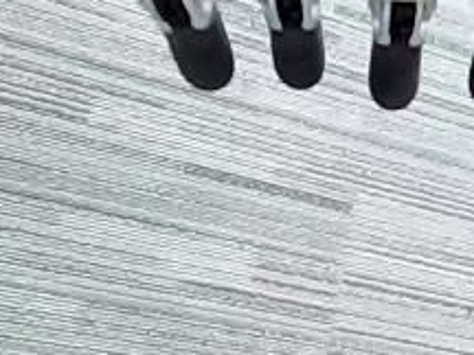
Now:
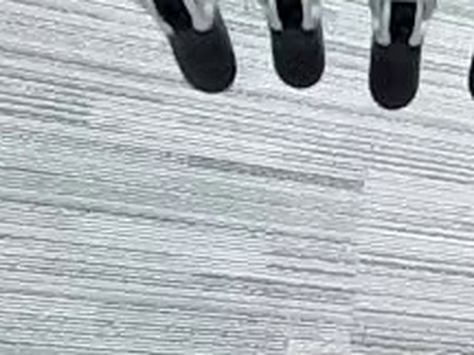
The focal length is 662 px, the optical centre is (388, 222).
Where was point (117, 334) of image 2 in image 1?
[96, 334]
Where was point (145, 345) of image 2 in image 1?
[125, 347]
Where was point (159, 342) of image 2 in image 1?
[138, 346]
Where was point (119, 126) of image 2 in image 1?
[118, 126]
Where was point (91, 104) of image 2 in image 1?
[91, 102]
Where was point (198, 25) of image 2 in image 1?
on the gripper
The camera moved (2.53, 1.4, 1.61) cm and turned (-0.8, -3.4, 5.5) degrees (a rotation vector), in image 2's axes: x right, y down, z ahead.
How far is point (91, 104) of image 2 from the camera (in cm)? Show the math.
In image 1: (91, 102)
Lens distortion: small
Without the rotation = (91, 102) rotated by (0.8, 3.4, -5.5) degrees = (126, 122)
Parallax in x = 126 - 91 = 35 px
Pixels from centre = 126 - 388 = -262 px
Depth = (focal length · move right - pixels from centre · move ahead) / parallax = (662 · 2.53 - (-262) · 1.61) / 35 = (1674.86 - (-421.82)) / 35 = 2096.68 / 35 = 59.9 cm
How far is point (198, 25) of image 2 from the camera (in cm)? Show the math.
In image 1: it moves with the camera, so can't triangulate
Depth by eye ≈ 14.9 cm
